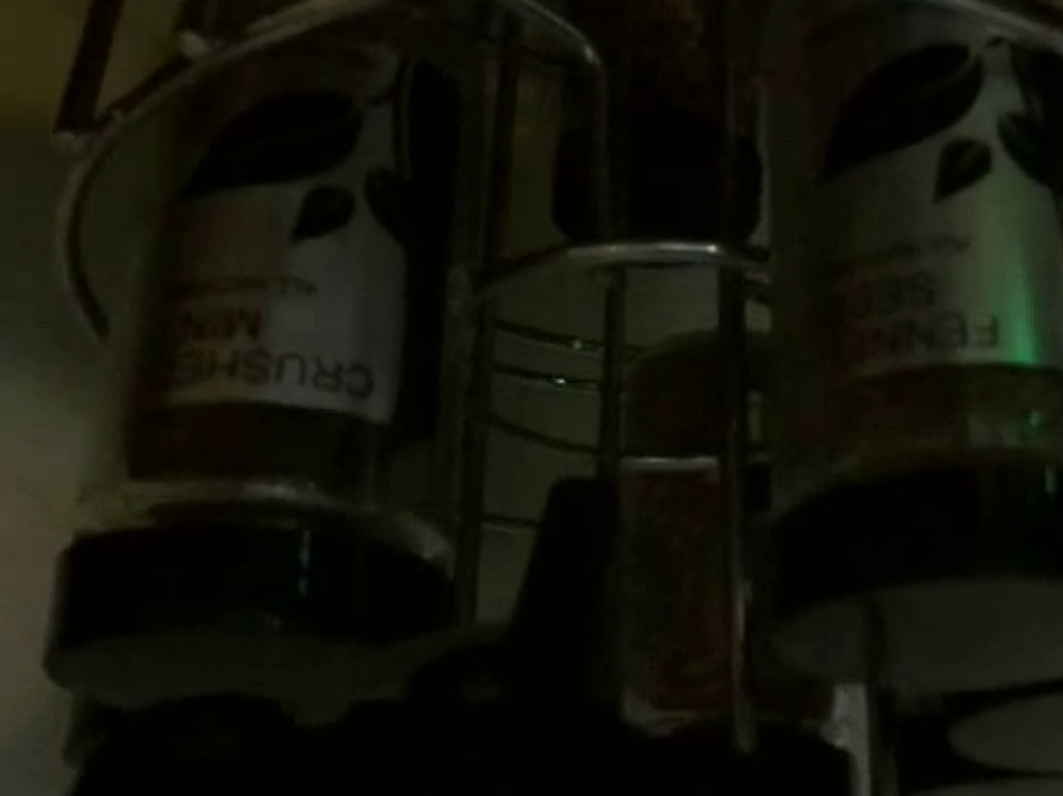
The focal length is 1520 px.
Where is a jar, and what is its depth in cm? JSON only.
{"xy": [968, 561], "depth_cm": 15.1}
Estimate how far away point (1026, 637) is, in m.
0.163
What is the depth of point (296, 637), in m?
0.158
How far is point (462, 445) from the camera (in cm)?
18.6
